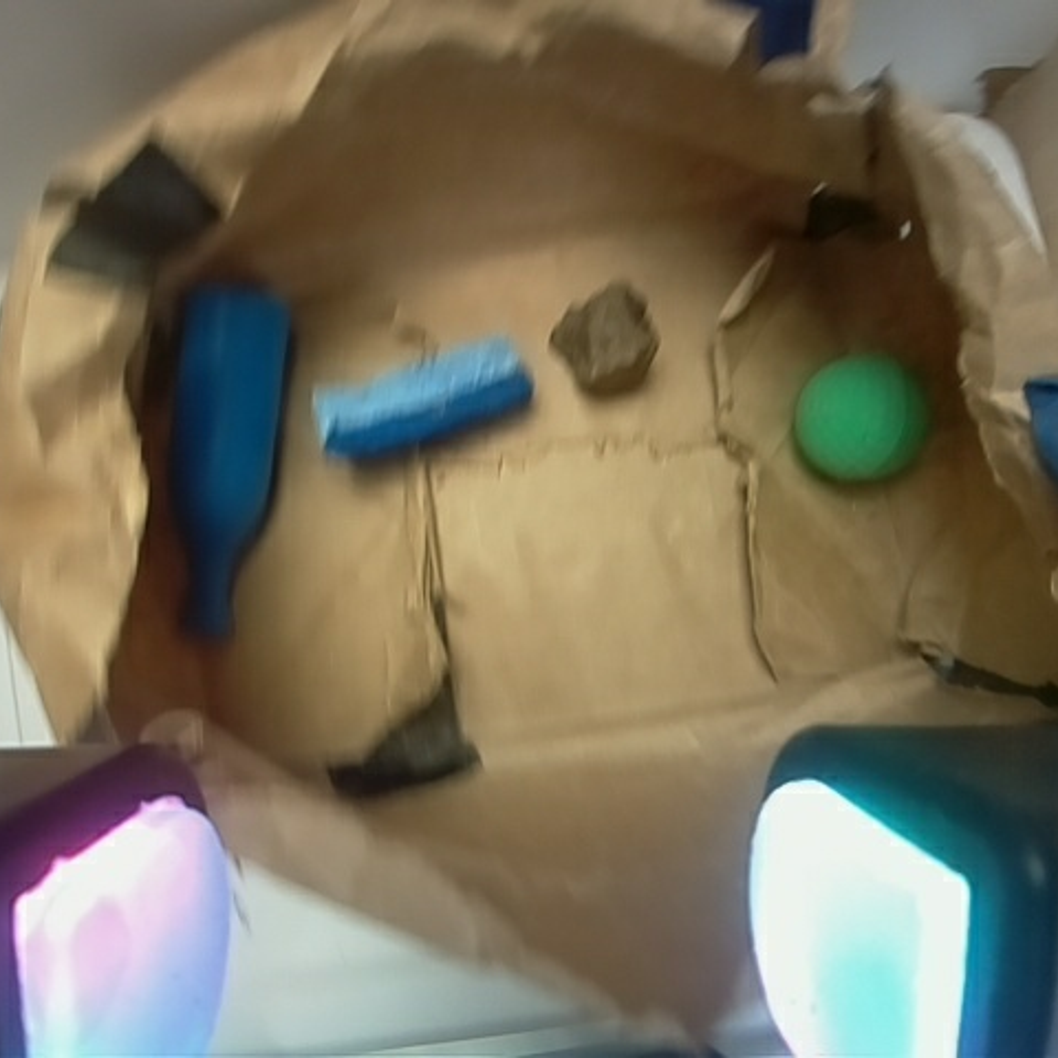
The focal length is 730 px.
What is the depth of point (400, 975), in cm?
23.7
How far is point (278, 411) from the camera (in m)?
0.25
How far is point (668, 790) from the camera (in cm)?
23.0
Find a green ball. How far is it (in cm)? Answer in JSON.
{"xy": [862, 408], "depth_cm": 21.8}
